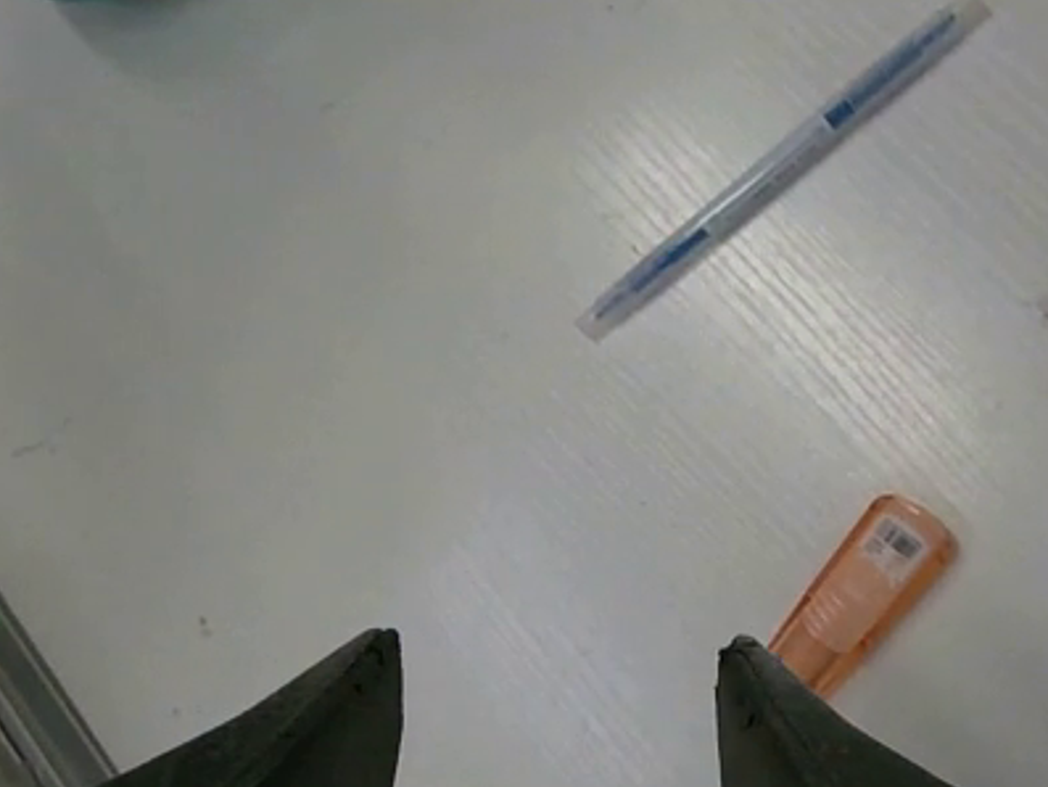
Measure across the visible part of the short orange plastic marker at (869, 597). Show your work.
True size ≈ 2.6 cm
Edge pixels: (828, 562), (896, 621)
Apparent size = √((896 − 828)² + (621 − 562)²) = 90 px
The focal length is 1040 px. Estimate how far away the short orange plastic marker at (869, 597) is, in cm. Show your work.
Depth = focal length × true size / apparent size = 1040 × 2.6 / 90 = 30.0 cm
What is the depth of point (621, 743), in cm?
35.2
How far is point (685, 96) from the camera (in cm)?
33.6
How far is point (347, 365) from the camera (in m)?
0.39
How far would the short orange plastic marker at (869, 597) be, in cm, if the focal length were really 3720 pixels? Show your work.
Depth = focal length × true size / apparent size = 3720 × 2.6 / 90 = 107.5 cm
